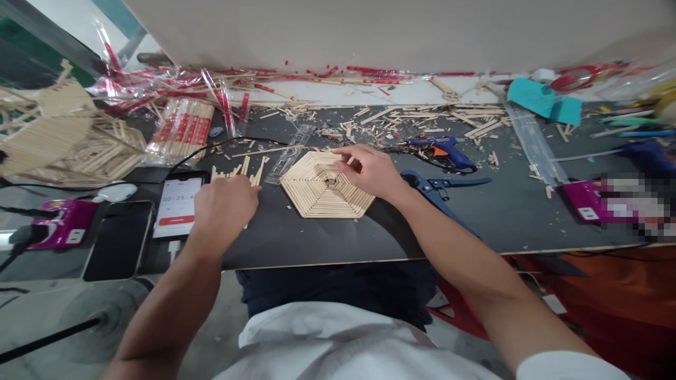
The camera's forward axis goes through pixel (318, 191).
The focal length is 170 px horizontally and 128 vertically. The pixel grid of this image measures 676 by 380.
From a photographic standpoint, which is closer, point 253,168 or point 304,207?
point 304,207

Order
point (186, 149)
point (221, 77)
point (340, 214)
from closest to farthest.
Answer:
point (340, 214)
point (186, 149)
point (221, 77)

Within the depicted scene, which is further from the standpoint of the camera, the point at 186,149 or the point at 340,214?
the point at 186,149

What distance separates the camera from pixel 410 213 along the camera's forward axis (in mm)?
258

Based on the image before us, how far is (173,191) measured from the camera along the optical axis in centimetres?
30.1

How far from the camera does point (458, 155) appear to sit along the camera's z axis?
0.33 metres

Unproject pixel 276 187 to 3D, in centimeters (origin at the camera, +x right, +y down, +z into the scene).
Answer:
(-8.2, -1.1, 32.6)

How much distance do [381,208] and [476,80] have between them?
1.771 feet

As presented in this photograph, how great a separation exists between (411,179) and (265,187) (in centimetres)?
28.8

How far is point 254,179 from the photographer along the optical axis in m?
0.33

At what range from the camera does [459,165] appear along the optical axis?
32.7cm

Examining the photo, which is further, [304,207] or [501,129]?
[501,129]

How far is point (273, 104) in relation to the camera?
1.335 feet

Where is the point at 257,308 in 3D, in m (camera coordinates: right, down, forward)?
(-0.132, 0.333, 0.363)

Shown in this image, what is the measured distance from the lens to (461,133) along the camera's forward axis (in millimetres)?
387

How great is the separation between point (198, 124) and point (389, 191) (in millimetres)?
421

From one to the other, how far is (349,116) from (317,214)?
0.32m

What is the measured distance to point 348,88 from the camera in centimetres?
43.2

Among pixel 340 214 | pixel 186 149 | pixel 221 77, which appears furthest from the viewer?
pixel 221 77

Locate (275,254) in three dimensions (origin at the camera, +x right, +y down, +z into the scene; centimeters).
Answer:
(-7.1, 13.5, 27.2)

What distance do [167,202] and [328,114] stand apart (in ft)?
1.35

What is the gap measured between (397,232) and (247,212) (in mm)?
251

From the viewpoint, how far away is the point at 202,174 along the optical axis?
0.33m
